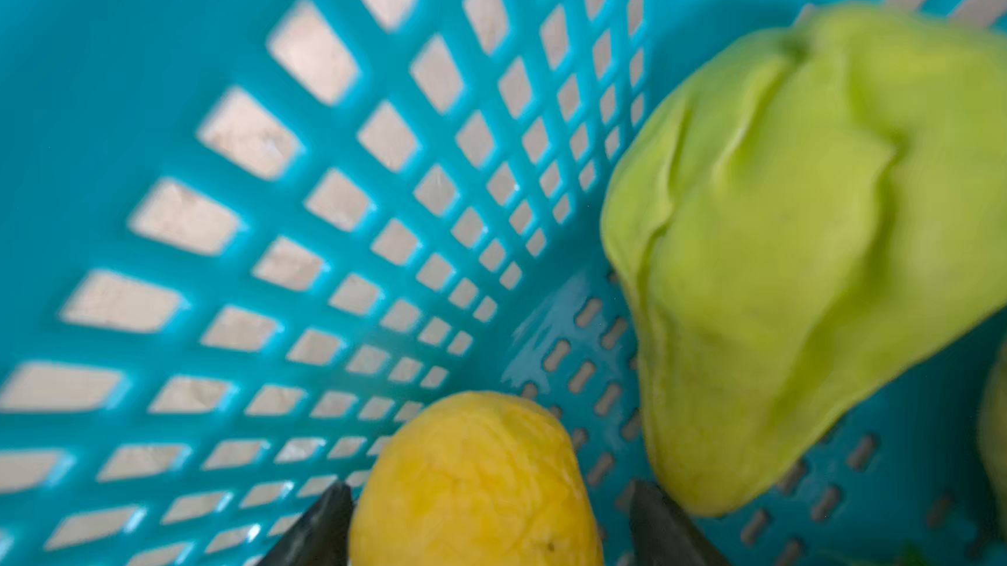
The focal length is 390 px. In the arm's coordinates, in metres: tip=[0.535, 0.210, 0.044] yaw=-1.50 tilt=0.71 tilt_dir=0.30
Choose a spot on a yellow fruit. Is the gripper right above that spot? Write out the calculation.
Yellow fruit: at (476, 522)
Spot straight below the gripper: (487, 510)
Offset right in the image ≈ 0.002 m
Offset up in the image ≈ 0.005 m (as if seen from straight overhead; perspective puts the point's pixel below the landing spot)
Image right, in the arm's axes = (cos(yaw), sin(yaw)) = (cos(-1.50), sin(-1.50)) = (0.071, -0.997)
Image up, in the arm's axes = (-sin(yaw), cos(yaw)) = (0.997, 0.071)
Move = offset right × image right + offset up × image up = 0.002 × (0.071, -0.997) + 0.005 × (0.997, 0.071) = (0.005, -0.002) m
Goal = tip + move = (0.535, 0.210) + (0.005, -0.002) = (0.540, 0.208) m
Distance to move = √(0.005² + (-0.002)²) = 0.005 m
Lined up (within 0.02 m)? 0.005 < 0.02, so yes
